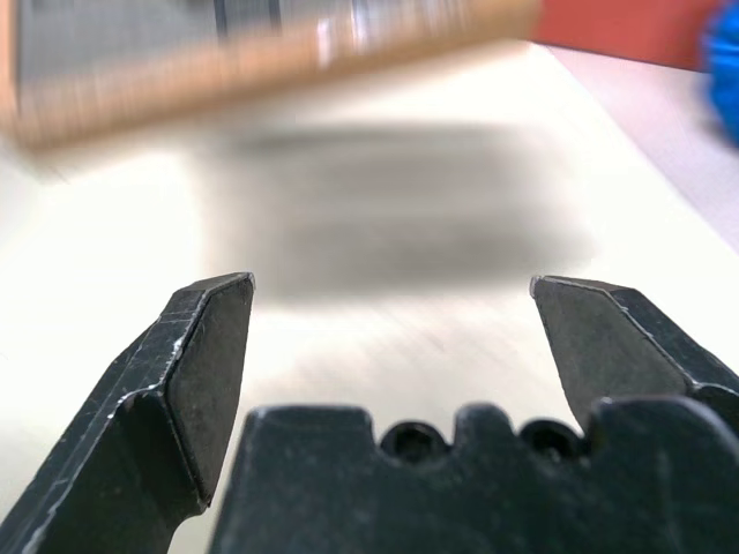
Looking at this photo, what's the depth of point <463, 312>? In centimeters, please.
approximately 20.4 centimeters
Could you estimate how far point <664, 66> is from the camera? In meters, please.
approximately 0.303 meters
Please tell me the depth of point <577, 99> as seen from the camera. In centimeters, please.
approximately 31.9 centimeters
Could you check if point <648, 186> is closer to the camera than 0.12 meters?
no
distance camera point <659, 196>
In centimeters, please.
approximately 27.0 centimeters
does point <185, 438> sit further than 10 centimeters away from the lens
no
